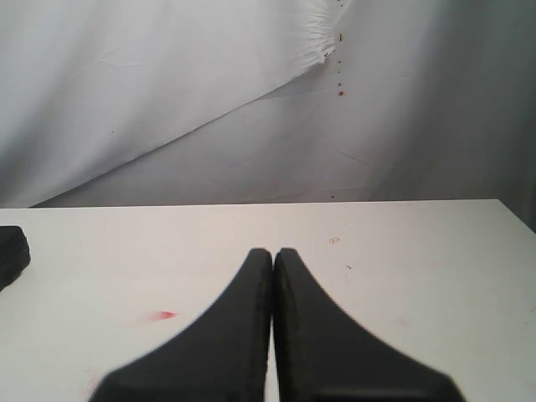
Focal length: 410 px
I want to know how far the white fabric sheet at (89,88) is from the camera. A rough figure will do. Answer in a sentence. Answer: I'd say 90 centimetres.
